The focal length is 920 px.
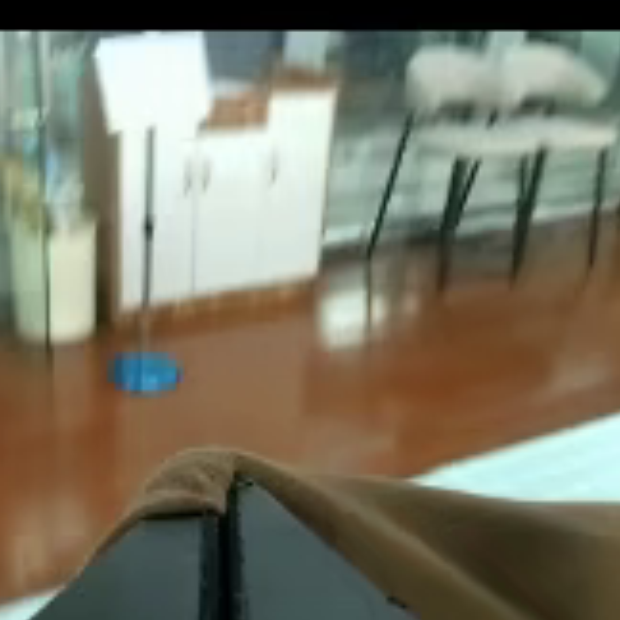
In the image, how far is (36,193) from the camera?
2.30 metres

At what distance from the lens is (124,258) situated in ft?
8.19

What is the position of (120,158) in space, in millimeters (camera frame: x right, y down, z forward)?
(-490, -392, 2377)

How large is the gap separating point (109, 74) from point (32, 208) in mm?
487

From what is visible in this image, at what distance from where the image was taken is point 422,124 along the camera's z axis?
3.08 metres

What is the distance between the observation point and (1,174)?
7.759 feet

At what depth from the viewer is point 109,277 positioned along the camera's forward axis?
8.316ft

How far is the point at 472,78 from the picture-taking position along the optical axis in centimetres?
297.1

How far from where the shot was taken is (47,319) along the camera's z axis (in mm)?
2392

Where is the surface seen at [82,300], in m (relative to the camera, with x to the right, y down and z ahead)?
(-0.613, -0.027, 2.448)

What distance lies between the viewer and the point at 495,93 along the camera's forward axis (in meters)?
3.02

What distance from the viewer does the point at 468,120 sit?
121.44 inches

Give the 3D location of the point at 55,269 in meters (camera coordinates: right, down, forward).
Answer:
(-0.658, -0.106, 2.353)
